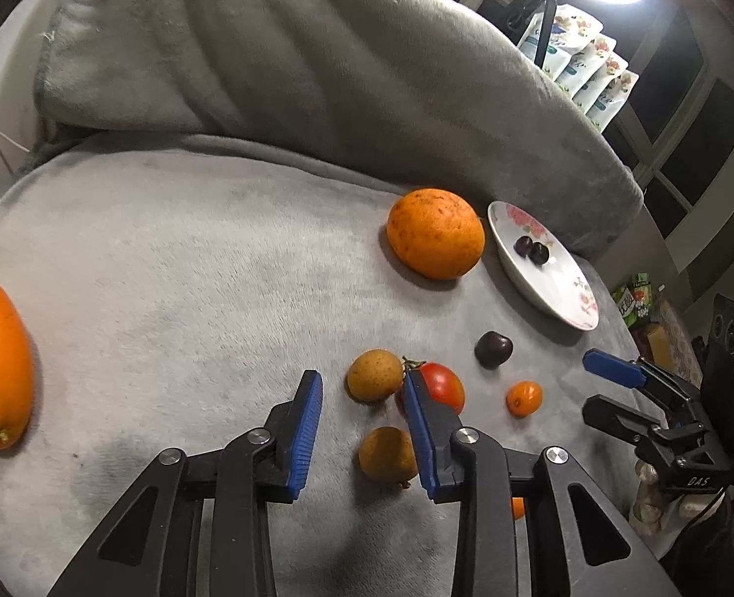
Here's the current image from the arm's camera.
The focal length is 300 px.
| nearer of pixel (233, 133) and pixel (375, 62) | pixel (375, 62) |
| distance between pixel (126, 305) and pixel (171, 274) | 31 mm |
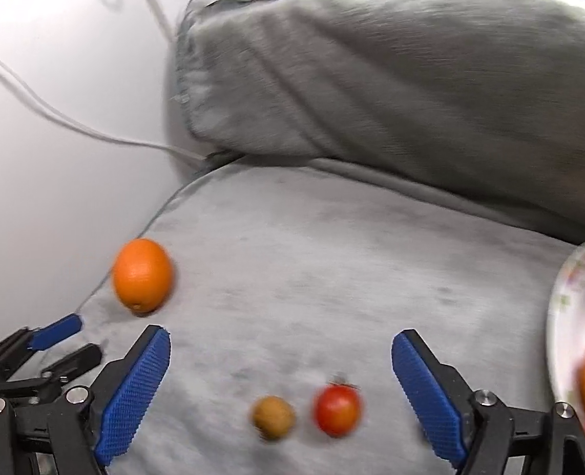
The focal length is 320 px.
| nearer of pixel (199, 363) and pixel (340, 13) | pixel (340, 13) |
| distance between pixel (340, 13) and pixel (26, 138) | 338 mm |
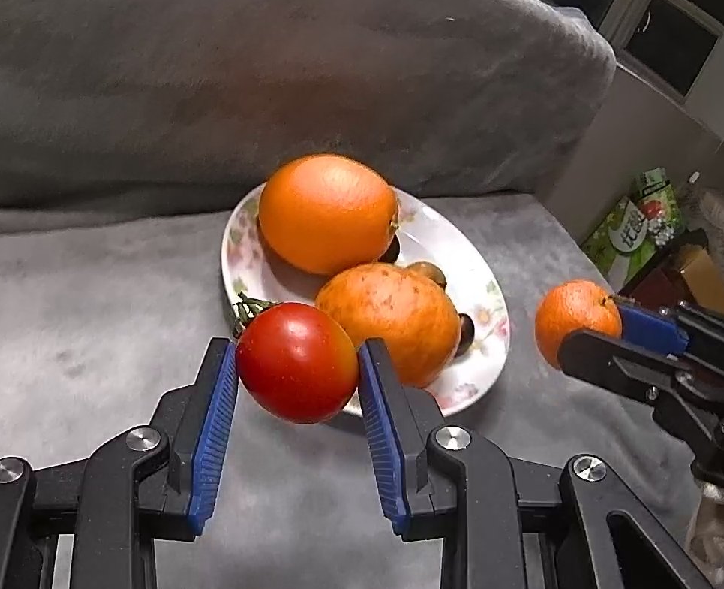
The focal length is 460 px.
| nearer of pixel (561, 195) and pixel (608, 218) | pixel (561, 195) |
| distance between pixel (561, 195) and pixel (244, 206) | 494 mm |
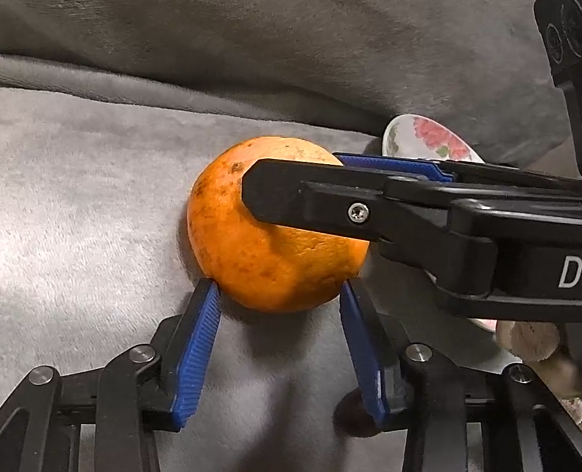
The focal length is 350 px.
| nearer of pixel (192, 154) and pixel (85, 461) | pixel (85, 461) |
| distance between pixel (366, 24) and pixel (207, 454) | 209 mm |
